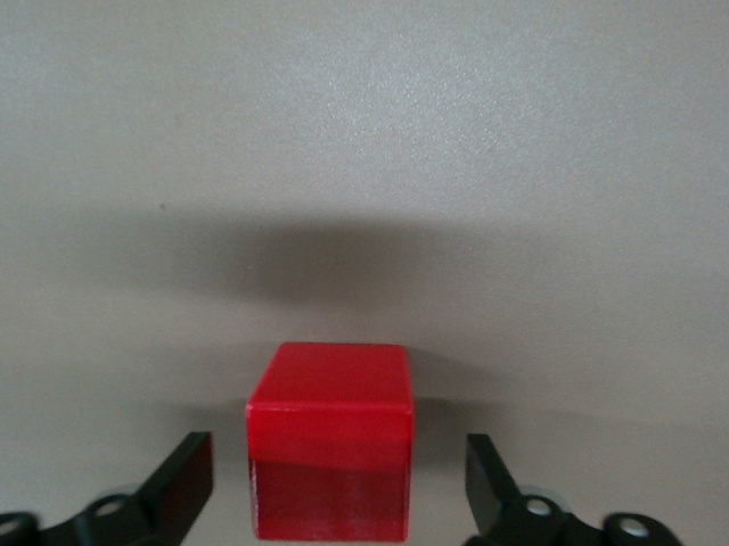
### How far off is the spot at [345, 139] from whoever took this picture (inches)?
The spot at [345, 139] has a depth from the camera of 6.2 inches.

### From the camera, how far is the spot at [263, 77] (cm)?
In this image, the depth of the spot at [263, 77] is roughly 15.2 centimetres.

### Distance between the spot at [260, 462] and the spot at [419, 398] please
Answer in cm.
A string stretched from the spot at [260, 462] to the spot at [419, 398] would measure 7.0 centimetres.

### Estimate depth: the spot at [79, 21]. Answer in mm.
The depth of the spot at [79, 21] is 149 millimetres.

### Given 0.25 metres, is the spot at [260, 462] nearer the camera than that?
yep

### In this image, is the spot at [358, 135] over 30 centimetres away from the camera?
nope

